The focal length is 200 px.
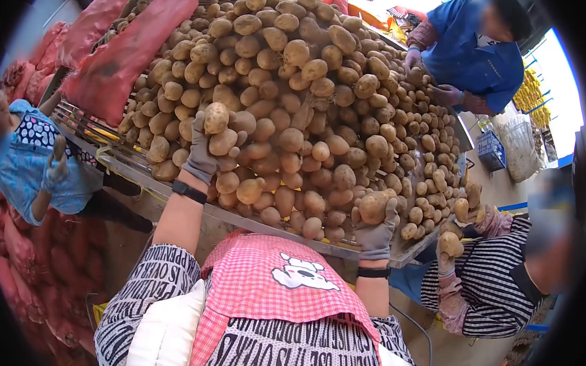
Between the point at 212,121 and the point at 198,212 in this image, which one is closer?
the point at 212,121

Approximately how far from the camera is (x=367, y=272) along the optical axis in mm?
378

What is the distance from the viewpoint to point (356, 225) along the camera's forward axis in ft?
1.447

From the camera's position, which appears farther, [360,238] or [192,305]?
[360,238]

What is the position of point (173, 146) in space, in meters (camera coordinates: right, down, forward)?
(-0.331, -0.101, 0.475)

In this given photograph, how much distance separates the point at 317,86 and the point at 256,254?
379 millimetres

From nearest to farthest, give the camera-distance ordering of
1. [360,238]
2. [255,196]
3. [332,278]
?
[332,278] < [360,238] < [255,196]

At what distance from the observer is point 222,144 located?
35.0cm

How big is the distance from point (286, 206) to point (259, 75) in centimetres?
33.4

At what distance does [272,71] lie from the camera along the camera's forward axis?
1.394 ft

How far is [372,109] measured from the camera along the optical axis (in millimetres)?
526

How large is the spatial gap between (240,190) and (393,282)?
2.957ft

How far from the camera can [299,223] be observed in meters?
0.513

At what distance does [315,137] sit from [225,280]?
41.0cm

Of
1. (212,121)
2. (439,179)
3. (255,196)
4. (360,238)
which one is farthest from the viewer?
(439,179)

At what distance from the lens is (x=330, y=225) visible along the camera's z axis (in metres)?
0.525

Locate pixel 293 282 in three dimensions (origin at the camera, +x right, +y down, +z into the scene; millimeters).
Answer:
(1, 133, 244)

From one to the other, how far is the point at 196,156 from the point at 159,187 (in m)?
0.174

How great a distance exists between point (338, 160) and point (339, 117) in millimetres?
126

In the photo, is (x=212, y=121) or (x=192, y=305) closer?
(x=192, y=305)

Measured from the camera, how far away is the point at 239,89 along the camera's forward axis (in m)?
0.479

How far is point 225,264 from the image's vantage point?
9.85 inches

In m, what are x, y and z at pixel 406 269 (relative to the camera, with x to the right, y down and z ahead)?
(0.532, 0.404, 0.755)
